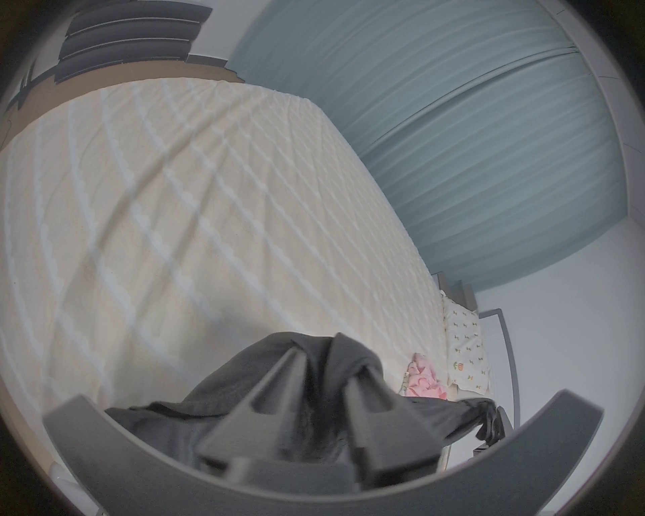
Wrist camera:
In this photo, of the surface at (213, 257) and the surface at (296, 101), the one closer to the camera is the surface at (213, 257).
Measured from the camera, the surface at (428, 165) is 40.6 inches away.
A string stretched from the surface at (428, 165) to the surface at (414, 155) would measure 4.8 inches.
Between the surface at (175, 206) and the surface at (414, 155), the more distant from the lens is the surface at (414, 155).
Of the surface at (465, 357) and the surface at (358, 137), the more remote from the camera is the surface at (358, 137).
